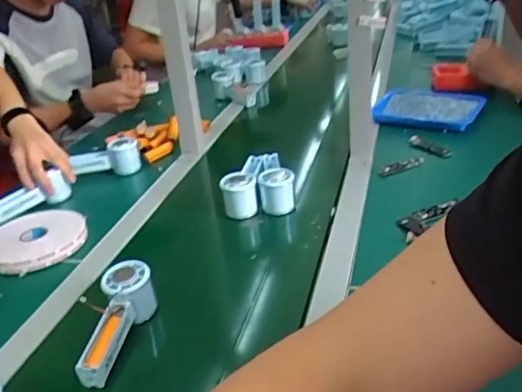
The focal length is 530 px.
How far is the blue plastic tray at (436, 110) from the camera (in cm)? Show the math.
Endpoints: (375, 105), (478, 114)
Actual size: about 22.9 cm
Apparent size = sqrt((478 - 375)^2 + (114 - 105)^2) = 103 px
Distance from the camera = focal length * actual size / apparent size = 530 * 22.9 / 103 = 117.8 cm
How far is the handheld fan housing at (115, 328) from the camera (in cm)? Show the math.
Endpoints: (139, 260), (100, 388)
Actual size: about 15.6 cm
Apparent size = sqrt((139 - 100)^2 + (388 - 260)^2) = 134 px
Distance from the camera = focal length * actual size / apparent size = 530 * 15.6 / 134 = 61.7 cm
